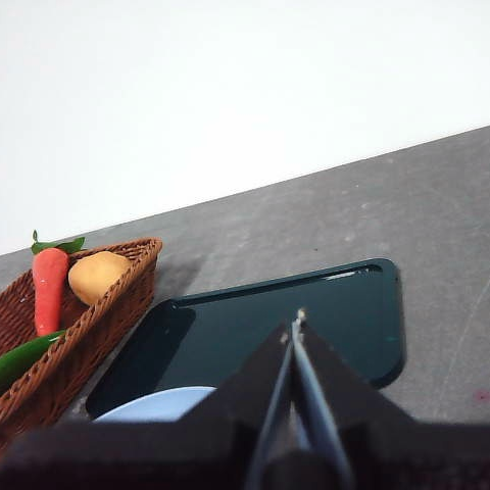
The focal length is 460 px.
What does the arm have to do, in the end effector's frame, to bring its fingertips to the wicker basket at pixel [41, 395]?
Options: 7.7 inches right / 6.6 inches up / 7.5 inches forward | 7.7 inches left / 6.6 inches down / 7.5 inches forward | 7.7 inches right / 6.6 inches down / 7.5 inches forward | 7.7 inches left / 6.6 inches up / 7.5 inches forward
7.7 inches left / 6.6 inches down / 7.5 inches forward
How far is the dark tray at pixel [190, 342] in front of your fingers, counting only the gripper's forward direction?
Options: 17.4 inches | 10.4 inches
10.4 inches
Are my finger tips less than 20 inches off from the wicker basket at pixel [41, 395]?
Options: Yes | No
Yes
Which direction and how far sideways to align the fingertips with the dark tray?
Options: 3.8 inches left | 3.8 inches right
3.8 inches left
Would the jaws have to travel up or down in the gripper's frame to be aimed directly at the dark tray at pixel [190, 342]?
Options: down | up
down
